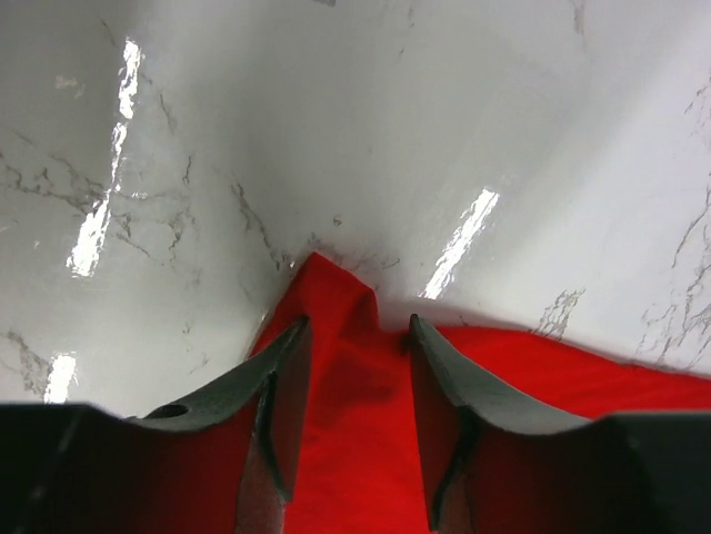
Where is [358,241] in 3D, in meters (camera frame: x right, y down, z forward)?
(-0.001, -0.009, 0.144)

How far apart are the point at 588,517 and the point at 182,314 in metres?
0.13

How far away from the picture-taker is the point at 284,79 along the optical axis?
11.3cm

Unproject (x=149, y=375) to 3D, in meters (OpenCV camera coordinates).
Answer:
(-0.074, 0.037, 0.151)

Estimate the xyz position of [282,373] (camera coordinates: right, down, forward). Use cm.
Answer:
(-1.7, 2.3, 9.6)

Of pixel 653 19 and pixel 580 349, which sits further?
pixel 580 349

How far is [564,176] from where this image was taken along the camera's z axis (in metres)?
0.15

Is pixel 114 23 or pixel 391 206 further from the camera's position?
pixel 391 206

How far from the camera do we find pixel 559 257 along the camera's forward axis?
0.17 m

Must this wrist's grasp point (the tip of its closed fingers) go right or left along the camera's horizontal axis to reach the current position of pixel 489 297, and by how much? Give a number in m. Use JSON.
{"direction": "right", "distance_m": 0.052}

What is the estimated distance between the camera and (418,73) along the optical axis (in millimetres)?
121

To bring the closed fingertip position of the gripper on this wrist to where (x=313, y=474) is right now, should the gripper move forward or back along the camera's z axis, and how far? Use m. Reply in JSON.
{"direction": "forward", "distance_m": 0.050}

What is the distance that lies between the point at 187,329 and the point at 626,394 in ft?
0.72

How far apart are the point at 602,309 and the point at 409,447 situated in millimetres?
109

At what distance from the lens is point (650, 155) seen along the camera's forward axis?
156 millimetres

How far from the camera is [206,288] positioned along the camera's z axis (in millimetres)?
139

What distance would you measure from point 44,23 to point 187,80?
3.0 cm

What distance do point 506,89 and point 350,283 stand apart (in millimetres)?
78

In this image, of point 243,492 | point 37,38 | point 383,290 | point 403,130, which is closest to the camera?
point 243,492

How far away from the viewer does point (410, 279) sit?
0.16 m

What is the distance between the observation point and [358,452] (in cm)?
19.7

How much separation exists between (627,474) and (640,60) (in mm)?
148

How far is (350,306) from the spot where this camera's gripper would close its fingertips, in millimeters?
8

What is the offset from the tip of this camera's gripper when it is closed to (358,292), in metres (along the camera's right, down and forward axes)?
(0.000, -0.010, 0.004)

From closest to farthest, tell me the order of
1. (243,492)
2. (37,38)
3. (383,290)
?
(243,492) < (37,38) < (383,290)

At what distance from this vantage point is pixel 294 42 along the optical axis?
10.9cm
